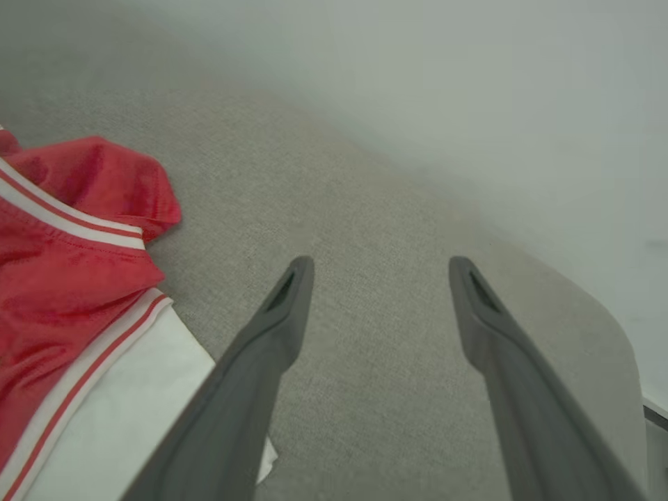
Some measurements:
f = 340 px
Prompt: Find the depth of the pale wall near [560, 104]. I need it in mm.
Response: ~390 millimeters

Prompt: What is the depth value of the spot at [61, 239] (mm)?
Response: ~214 millimeters

Prompt: So how far away from us is the spot at [422, 318] in this picture (mm)?
Response: ~292 millimeters

